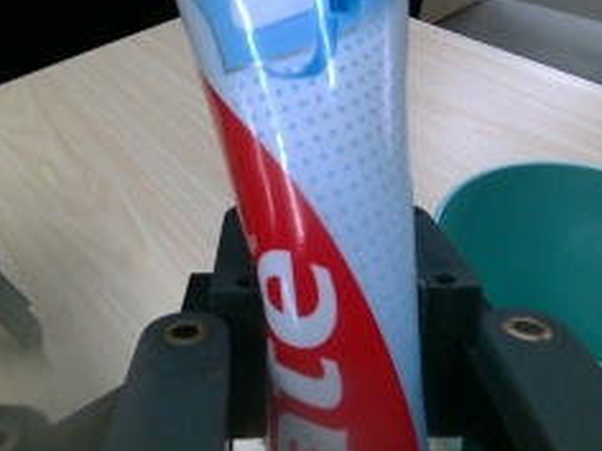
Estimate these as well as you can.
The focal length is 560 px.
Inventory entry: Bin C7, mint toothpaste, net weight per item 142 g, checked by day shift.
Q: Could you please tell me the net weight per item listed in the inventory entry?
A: 142 g
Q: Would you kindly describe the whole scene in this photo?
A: A tube with a red section, white lettering and a dotted pale blue area stands upright between the black jaws of a gripper. Behind it is a light wood-grain surface, with a round teal container partly visible on the right.
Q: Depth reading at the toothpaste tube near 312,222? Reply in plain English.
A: It's roughly 0.069 m from the lens.
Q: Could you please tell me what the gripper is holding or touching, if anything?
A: The gripper is holding a red, white and light blue toothpaste tube.
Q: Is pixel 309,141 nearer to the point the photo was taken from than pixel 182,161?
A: yes
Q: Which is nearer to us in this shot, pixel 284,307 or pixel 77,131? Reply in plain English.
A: Pixel 284,307 is nearer.
